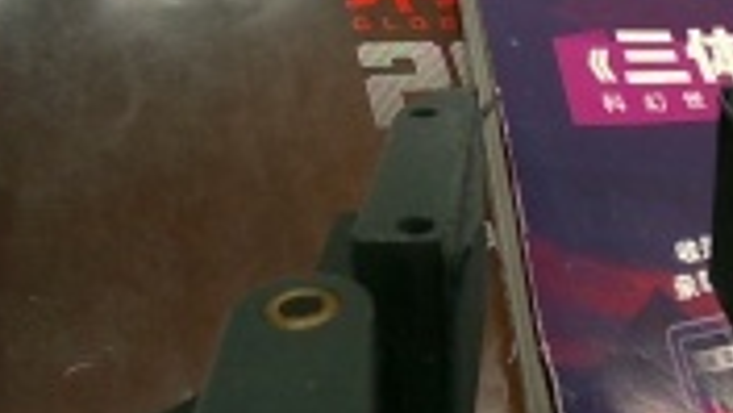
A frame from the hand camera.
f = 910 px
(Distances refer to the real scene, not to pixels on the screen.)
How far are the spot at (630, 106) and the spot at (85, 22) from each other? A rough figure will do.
I get 4 in.
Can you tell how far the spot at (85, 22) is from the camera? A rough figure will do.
Around 7 in.
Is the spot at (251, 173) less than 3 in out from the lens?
no
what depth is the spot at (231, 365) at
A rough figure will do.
Roughly 3 in.
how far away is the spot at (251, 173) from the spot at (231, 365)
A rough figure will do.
It's about 4 in.
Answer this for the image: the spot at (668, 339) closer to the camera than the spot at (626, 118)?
yes
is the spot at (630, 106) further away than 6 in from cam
yes
